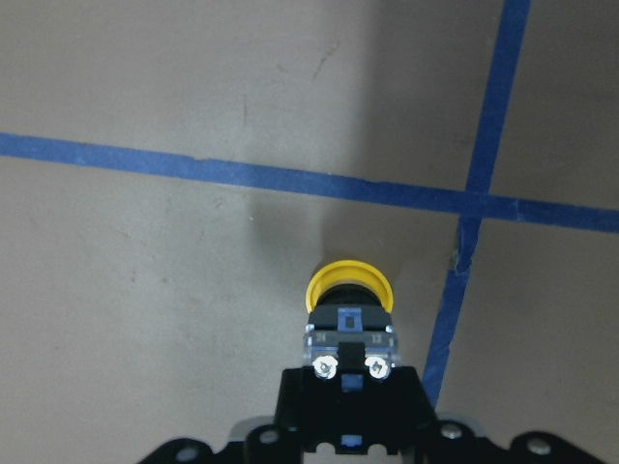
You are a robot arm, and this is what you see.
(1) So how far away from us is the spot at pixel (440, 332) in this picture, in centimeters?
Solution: 21.1
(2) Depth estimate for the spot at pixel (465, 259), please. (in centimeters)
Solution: 20.0
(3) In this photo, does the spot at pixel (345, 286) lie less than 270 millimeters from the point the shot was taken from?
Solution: Yes.
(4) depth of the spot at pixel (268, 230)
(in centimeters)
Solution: 19.9
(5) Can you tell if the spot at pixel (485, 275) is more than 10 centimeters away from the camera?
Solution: Yes.
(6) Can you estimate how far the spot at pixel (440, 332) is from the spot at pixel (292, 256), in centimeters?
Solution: 7.9
